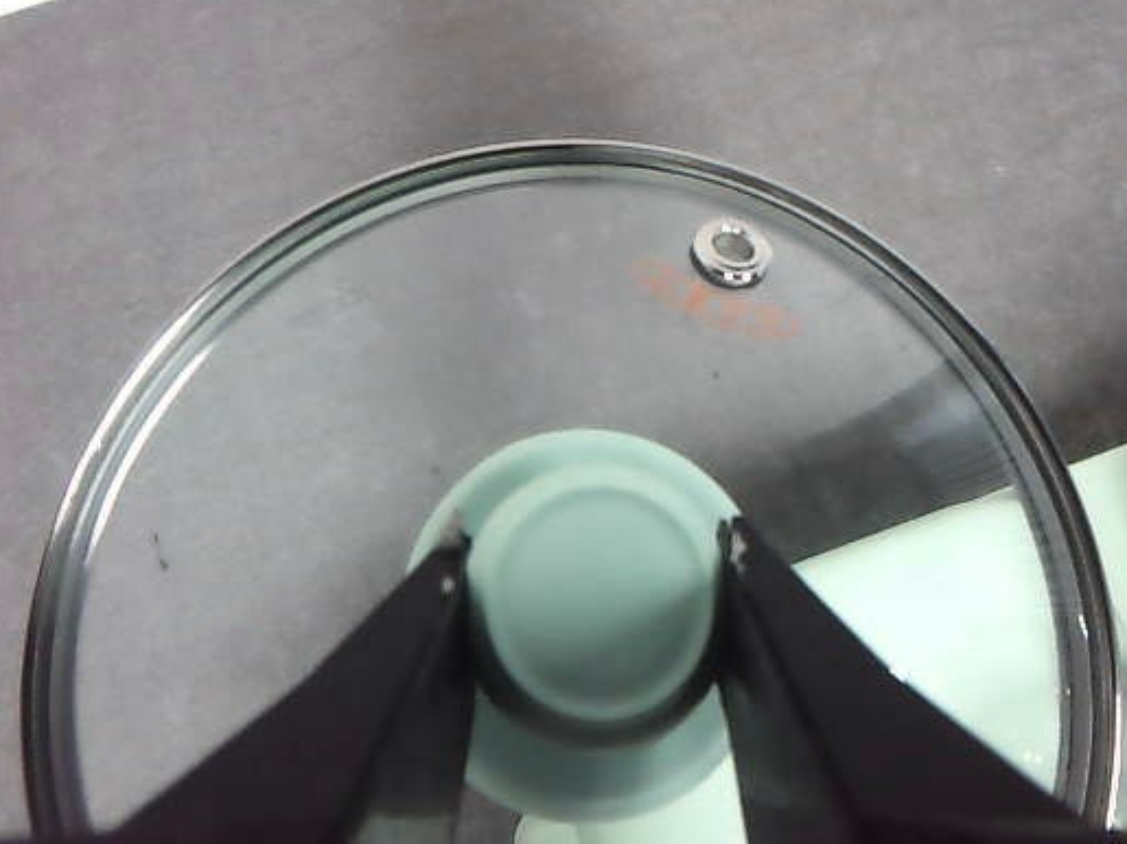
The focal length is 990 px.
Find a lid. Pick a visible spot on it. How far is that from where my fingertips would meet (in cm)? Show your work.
Where the fingertips would meet: pixel (604, 558), depth ≈ 12.3 cm
Lid: pixel (484, 298), depth ≈ 16.6 cm
Ahead = object depth − fingertip depth = 16.6 − 12.3 = 4.3 cm
Right of the fingertips ≈ -2.0 cm
Down from the fingertips ≈ -3.3 cm
Distance = √(ahead² + right² + down²) = √(4.3² + (-2.0)² + (-3.3)²) = 5.8 cm
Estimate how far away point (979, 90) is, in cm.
44.9
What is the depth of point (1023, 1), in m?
0.465
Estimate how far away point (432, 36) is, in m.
0.470
